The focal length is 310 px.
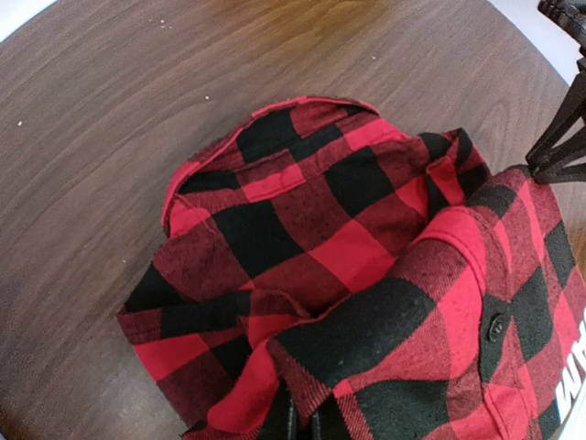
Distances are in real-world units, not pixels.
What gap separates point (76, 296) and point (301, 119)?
18.1 cm

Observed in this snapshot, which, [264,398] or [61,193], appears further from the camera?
[61,193]

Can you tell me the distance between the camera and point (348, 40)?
0.238m

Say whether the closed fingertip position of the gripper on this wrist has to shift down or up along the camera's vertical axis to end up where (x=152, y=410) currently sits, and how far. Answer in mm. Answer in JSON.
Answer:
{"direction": "down", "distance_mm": 51}

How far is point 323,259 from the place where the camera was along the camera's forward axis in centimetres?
16.8

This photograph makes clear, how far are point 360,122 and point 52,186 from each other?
0.212 meters

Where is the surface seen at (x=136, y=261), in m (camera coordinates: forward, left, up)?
(0.161, 0.095, -0.019)

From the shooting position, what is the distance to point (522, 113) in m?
0.277

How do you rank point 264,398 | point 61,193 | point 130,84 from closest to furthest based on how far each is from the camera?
point 264,398
point 61,193
point 130,84

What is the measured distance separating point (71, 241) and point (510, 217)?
0.253m

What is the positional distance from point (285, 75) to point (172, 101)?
0.279ft

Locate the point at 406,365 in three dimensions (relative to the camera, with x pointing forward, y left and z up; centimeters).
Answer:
(9.5, -3.6, -4.7)

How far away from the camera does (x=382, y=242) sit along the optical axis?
0.181 m

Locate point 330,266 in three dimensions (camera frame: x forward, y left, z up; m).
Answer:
(0.167, -0.016, -0.020)

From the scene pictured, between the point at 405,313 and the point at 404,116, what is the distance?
7.21 inches

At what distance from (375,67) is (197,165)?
17.6cm

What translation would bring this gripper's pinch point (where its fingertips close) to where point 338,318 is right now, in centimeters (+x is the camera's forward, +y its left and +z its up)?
(0.4, -1.1, 2.4)

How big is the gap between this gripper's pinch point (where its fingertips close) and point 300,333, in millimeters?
20

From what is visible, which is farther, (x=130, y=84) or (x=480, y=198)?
(x=130, y=84)

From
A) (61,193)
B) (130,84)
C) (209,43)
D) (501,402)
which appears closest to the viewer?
(501,402)

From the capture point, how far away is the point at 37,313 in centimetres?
13.7

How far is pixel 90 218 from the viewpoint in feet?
0.523

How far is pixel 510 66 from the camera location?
0.984ft

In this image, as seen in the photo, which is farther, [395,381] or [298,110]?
[298,110]

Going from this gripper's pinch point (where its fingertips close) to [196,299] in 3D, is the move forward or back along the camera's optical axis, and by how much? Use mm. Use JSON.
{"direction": "forward", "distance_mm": 58}

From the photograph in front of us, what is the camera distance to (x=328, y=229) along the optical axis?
179mm

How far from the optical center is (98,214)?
6.34 inches
